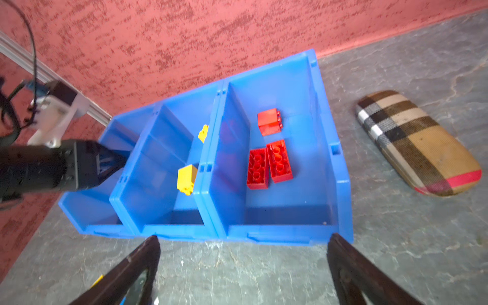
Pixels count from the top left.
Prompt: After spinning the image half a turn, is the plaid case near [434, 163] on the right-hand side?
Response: no

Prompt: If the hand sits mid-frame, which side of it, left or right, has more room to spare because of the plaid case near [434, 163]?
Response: left

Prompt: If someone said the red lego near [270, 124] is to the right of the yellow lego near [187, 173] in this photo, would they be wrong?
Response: no

